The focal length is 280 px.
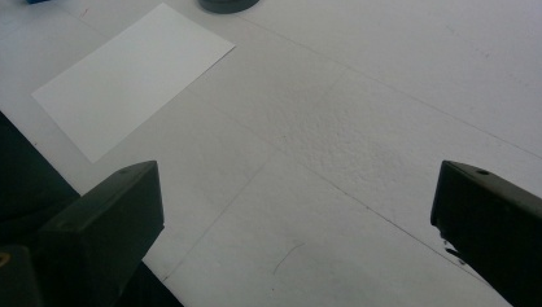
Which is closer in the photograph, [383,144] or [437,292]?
[437,292]

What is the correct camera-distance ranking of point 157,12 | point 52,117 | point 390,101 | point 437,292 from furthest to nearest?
point 157,12 > point 52,117 > point 390,101 > point 437,292

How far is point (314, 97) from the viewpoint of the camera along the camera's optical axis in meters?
0.21

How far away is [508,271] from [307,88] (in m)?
0.17

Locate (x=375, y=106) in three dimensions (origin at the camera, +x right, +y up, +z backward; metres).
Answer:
(0.076, 0.034, -0.205)

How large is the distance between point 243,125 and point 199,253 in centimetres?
9.2

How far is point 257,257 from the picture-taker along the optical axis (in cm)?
16.3

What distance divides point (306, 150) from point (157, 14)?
210mm

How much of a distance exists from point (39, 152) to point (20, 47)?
0.445 feet

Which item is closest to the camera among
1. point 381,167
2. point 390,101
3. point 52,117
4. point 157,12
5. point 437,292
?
point 437,292

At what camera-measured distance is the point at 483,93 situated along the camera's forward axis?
0.20 m

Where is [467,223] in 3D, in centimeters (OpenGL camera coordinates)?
(5.4, -1.9, -7.7)

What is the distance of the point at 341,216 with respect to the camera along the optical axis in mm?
169

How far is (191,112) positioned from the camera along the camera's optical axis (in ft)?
0.71

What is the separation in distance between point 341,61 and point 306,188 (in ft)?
0.37

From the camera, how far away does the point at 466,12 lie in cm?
24.3

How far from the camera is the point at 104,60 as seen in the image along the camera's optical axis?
0.829 ft

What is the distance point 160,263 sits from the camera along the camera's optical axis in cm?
16.6

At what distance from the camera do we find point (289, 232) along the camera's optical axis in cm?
16.7

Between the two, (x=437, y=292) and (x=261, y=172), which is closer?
(x=437, y=292)

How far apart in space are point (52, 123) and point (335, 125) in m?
0.22

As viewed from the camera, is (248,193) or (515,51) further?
(515,51)

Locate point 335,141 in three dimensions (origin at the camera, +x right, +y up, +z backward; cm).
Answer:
(4.4, 0.8, -19.4)
